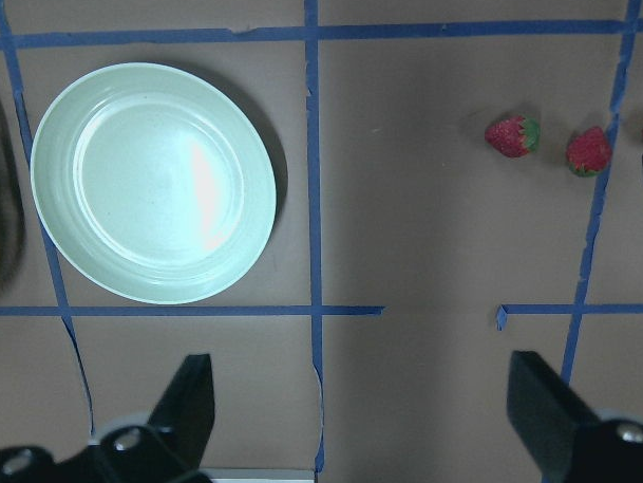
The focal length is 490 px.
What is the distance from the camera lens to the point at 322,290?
45.2cm

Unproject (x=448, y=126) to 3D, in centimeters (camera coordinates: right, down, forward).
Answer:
(10.2, -9.2, 39.7)

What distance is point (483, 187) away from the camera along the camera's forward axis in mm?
413

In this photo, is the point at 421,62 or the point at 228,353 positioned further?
the point at 228,353

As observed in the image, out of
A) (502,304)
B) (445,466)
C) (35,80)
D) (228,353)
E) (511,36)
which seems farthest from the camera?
(445,466)

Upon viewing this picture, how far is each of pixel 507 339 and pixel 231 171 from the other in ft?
0.973

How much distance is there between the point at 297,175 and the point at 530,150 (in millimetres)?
184

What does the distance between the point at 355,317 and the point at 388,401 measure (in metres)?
0.101

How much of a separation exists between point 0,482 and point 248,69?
348 mm

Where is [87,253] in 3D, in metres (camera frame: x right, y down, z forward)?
(-0.202, 0.010, 0.427)

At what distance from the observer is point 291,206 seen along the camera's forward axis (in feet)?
1.393

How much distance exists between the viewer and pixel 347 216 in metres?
0.426

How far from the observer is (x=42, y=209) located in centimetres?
40.8

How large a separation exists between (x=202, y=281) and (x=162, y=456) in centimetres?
34.8

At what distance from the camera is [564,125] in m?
0.393

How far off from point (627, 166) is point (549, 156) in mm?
66

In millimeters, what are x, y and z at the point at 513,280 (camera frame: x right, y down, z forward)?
(173, 35, 443)

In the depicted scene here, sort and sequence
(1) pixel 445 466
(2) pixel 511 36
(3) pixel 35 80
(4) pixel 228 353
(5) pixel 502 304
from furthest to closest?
(1) pixel 445 466
(4) pixel 228 353
(5) pixel 502 304
(3) pixel 35 80
(2) pixel 511 36

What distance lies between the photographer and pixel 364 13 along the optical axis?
14.53 inches

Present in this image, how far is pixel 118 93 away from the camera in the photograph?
38.3cm

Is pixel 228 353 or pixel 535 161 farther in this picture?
pixel 228 353

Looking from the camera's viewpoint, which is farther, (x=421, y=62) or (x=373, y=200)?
(x=373, y=200)

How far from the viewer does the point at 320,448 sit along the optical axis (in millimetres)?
518
